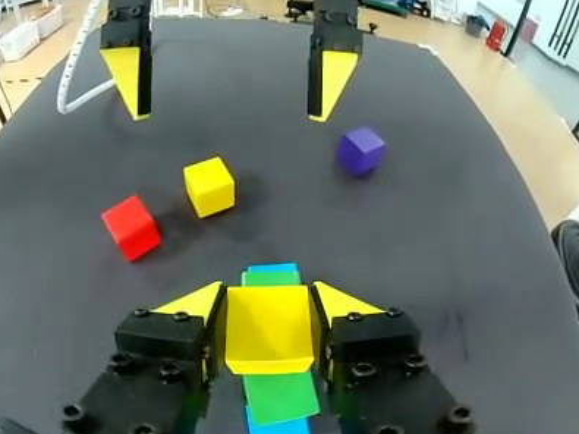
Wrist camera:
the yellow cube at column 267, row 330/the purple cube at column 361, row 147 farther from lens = purple cube
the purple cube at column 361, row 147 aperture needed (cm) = 4
